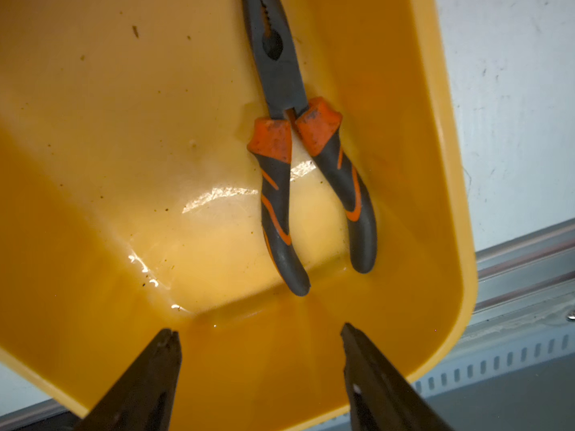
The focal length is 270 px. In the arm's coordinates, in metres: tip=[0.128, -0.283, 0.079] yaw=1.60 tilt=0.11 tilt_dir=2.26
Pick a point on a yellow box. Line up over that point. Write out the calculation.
Yellow box: at (67, 103)
Going straight down, the gripper lands at: (247, 237)
Error right in the picture ≈ -0.081 m
Error up in the picture ≈ 0.071 m
Picture right, in the arm's axes = (cos(yaw), sin(yaw)) = (cos(1.60), sin(1.60)) = (-0.029, 1.000)
Picture up, in the arm's axes = (-sin(yaw), cos(yaw)) = (-1.000, -0.029)
Move = error right × picture right + error up × picture up = -0.081 × (-0.029, 1.000) + 0.071 × (-1.000, -0.029) = (-0.069, -0.083) m
New position = tip + move = (0.128, -0.283) + (-0.069, -0.083) = (0.059, -0.366) m
Length of the move = √((-0.069)² + (-0.083)²) = 0.108 m
Lined up to begin with (within 0.02 m)? 0.108 ≥ 0.02, so no
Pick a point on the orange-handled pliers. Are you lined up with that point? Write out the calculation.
Orange-handled pliers: at (317, 123)
Going straight down, the gripper lands at: (247, 237)
Error right in the picture ≈ 0.030 m
Error up in the picture ≈ 0.064 m
Picture right, in the arm's axes = (cos(yaw), sin(yaw)) = (cos(1.60), sin(1.60)) = (-0.029, 1.000)
Picture up, in the arm's axes = (-sin(yaw), cos(yaw)) = (-1.000, -0.029)
Move = error right × picture right + error up × picture up = 0.030 × (-0.029, 1.000) + 0.064 × (-1.000, -0.029) = (-0.065, 0.028) m
New position = tip + move = (0.128, -0.283) + (-0.065, 0.028) = (0.063, -0.255) m
Length of the move = √((-0.065)² + 0.028²) = 0.071 m
Lined up (within 0.02 m)? 0.071 ≥ 0.02, so no
